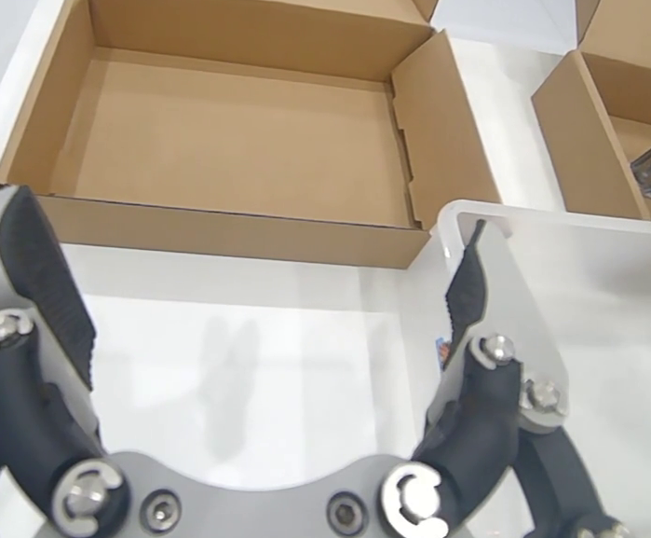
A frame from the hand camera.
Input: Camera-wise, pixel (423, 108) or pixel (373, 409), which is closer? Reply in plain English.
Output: The closer one is pixel (373, 409).
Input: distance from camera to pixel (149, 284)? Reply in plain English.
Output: Around 0.295 m.
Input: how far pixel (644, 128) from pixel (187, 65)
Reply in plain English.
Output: That's roughly 0.496 m.
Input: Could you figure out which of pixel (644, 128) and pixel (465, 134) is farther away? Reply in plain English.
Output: The farther one is pixel (644, 128).
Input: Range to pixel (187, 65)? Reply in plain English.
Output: Somewhere near 0.378 m.
